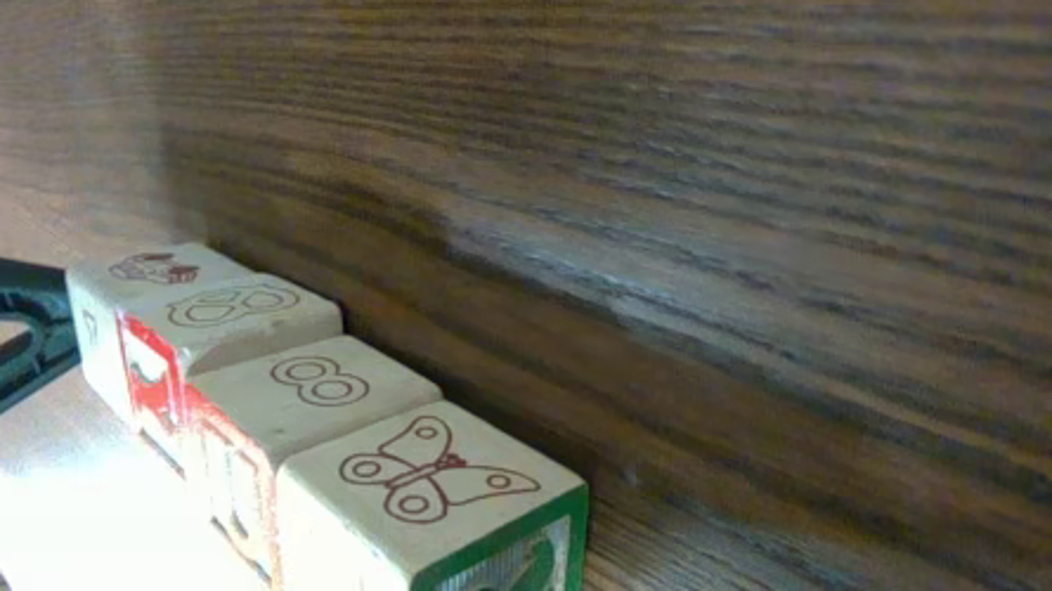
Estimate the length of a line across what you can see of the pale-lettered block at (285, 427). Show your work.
Real size ≈ 3.7 cm
Edges: (216, 520), (352, 339)
Apparent size = √((352 - 216)² + (520 - 339)²) = 226 px
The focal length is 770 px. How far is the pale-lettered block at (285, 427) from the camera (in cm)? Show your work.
Distance = focal length · real size / apparent size = 770 · 3.7 / 226 = 12.6 cm
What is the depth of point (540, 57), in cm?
9.6
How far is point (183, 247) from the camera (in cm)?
17.4
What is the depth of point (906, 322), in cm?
7.2
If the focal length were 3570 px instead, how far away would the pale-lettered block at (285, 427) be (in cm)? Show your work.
Distance = focal length · real size / apparent size = 3570 · 3.7 / 226 = 58.4 cm
